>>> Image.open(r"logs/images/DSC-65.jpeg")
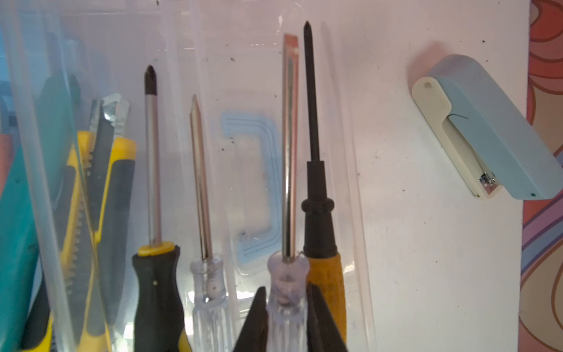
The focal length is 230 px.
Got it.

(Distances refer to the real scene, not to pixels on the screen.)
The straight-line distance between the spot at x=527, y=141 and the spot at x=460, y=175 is 6.8 cm.
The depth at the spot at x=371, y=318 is 25.2 cm.
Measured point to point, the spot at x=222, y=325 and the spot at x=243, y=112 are 16.5 cm apart.
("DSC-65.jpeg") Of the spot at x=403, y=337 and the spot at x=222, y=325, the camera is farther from the spot at x=403, y=337.
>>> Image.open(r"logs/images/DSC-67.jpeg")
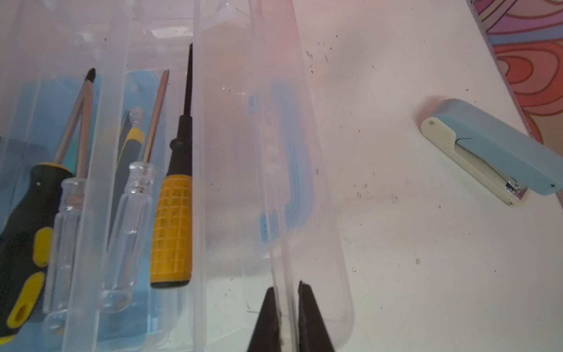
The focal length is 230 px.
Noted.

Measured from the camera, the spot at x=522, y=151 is 25.1 cm away.
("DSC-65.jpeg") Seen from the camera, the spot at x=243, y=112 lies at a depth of 22.1 cm.
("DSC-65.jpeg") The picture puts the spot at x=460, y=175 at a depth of 26.1 cm.
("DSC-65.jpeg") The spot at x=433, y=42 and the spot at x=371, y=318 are 29.3 cm apart.
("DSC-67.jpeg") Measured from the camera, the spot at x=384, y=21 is 38.6 cm away.
